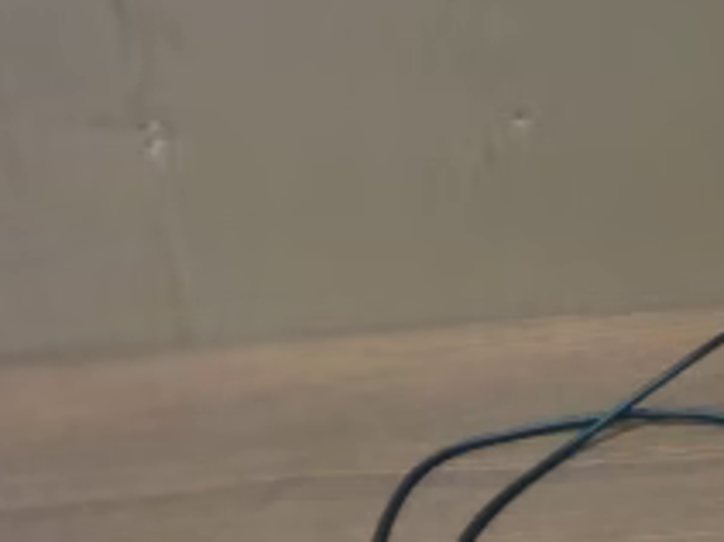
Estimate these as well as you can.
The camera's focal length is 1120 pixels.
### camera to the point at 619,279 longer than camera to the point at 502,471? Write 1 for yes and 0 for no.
1

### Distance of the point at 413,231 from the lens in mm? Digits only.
620

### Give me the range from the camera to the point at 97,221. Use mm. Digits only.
644

